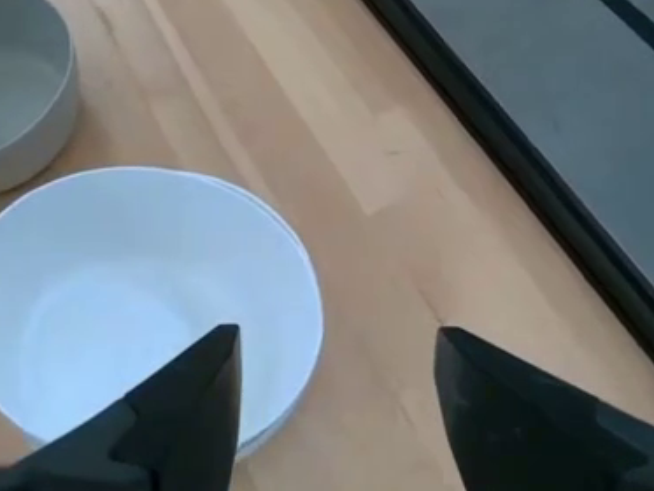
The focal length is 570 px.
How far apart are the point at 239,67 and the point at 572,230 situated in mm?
255

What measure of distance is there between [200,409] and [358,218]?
0.304 m

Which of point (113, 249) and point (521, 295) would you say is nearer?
point (113, 249)

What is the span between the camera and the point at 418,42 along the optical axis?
428 millimetres

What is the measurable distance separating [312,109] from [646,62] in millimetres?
1574

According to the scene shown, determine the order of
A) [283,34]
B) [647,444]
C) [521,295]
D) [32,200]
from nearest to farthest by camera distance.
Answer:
[647,444] → [32,200] → [521,295] → [283,34]

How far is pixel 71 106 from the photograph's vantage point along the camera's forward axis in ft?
1.155

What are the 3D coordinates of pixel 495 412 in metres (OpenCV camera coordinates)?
(0.024, 0.024, 0.082)

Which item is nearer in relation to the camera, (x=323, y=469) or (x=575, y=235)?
(x=323, y=469)

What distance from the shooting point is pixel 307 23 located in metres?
0.444

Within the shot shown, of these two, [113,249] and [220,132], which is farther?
[220,132]

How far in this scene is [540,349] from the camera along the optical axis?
13.68 inches

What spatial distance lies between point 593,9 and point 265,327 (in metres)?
1.784

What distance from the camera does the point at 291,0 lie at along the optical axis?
0.453 metres

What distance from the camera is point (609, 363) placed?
0.347 meters

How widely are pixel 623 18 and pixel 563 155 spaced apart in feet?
1.735

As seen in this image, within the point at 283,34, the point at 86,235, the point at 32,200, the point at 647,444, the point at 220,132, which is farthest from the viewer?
the point at 283,34

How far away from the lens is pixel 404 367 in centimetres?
33.6

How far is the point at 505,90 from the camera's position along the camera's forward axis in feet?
5.182

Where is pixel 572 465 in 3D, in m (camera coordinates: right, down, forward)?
(0.027, 0.025, 0.065)

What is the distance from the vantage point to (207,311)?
1.027ft

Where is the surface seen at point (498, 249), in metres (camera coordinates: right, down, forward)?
(0.108, 0.003, 0.374)

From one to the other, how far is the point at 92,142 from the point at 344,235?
185 mm
